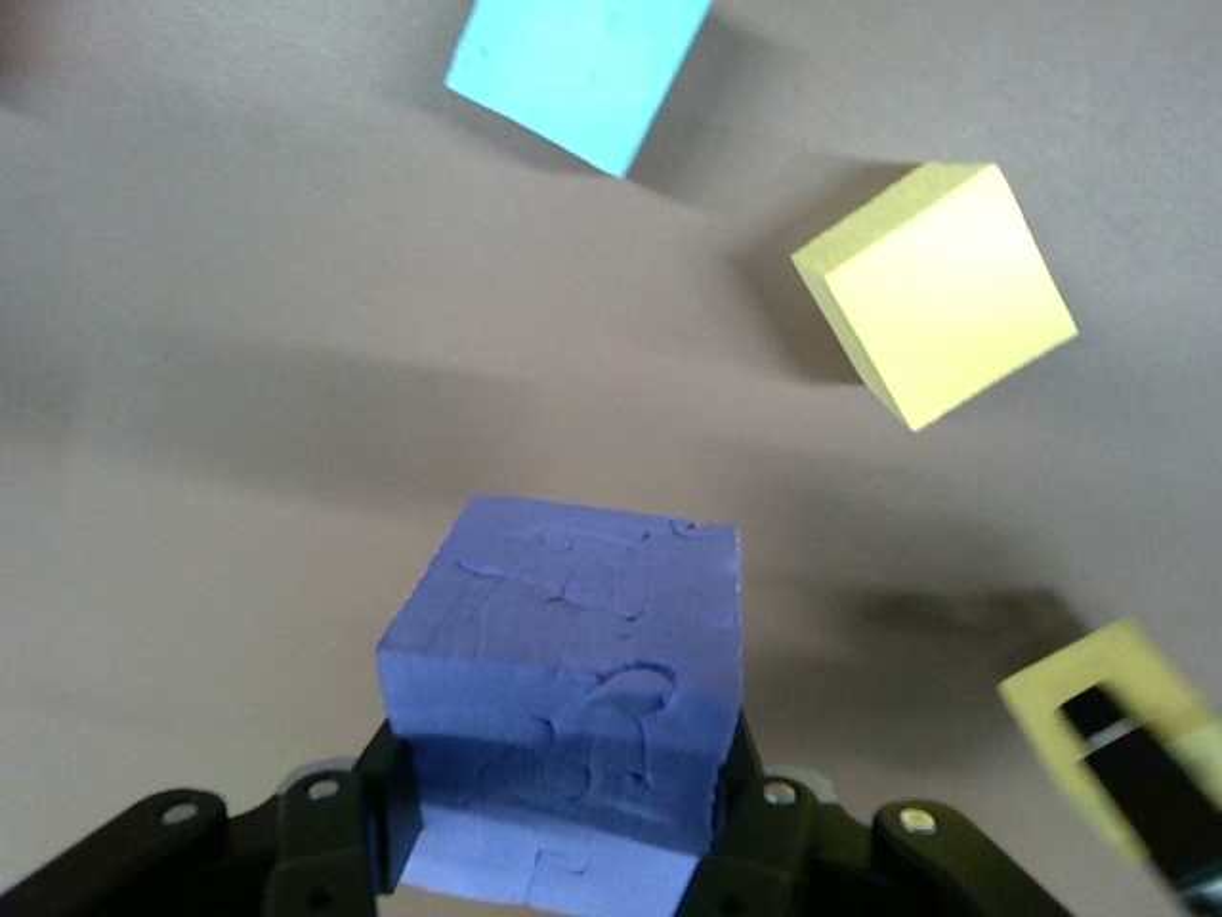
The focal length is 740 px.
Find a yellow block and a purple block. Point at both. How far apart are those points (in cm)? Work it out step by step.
Yellow block: pixel (930, 285), depth ≈ 23.3 cm
Purple block: pixel (562, 654), depth ≈ 12.0 cm
Offset in the image plane ≈ 13.9 cm
Depth offset = 23.3 - 12.0 = 11.3 cm
Straight-line distance = sqrt(offset in the image plane^2 + depth offset^2) = sqrt(13.9^2 + 11.3^2) = 17.9 cm
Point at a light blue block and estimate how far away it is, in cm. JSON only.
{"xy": [579, 71], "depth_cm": 21.4}
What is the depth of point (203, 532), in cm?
34.4
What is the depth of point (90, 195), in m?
0.287
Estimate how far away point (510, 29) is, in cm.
21.0
